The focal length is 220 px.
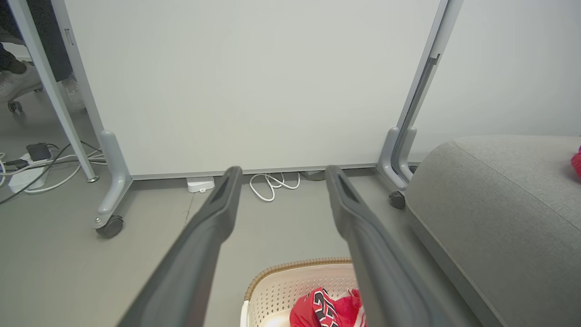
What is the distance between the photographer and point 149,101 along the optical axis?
61.1 cm

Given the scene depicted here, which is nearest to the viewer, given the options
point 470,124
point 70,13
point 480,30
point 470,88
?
point 70,13

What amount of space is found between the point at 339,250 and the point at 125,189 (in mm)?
694

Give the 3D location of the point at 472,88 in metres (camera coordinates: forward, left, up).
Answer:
(0.792, -0.667, 0.255)

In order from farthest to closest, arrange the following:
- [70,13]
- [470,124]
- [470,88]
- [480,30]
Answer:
[470,124] > [470,88] > [480,30] > [70,13]

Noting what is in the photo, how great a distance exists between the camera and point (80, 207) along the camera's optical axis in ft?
2.27

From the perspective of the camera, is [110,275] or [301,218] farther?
[301,218]

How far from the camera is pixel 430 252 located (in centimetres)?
58.8

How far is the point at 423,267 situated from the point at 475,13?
2.545 ft

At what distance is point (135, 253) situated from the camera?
58.1 cm

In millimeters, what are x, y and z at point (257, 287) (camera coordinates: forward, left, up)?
(391, 60, -232)

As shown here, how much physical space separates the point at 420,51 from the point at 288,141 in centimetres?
51.1

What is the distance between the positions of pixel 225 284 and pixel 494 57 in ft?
3.65

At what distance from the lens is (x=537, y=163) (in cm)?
42.5

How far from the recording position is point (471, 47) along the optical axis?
0.70m

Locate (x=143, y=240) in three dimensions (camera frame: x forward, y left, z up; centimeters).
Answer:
(61.4, 42.1, -23.6)

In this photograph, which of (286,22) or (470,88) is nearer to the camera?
(286,22)

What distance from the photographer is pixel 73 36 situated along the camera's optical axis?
493mm

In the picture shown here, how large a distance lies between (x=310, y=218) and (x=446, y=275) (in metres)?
0.41

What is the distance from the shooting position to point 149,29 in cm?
52.1

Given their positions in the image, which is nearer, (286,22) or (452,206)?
(452,206)

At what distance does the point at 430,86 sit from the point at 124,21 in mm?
921

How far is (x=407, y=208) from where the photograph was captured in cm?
65.9
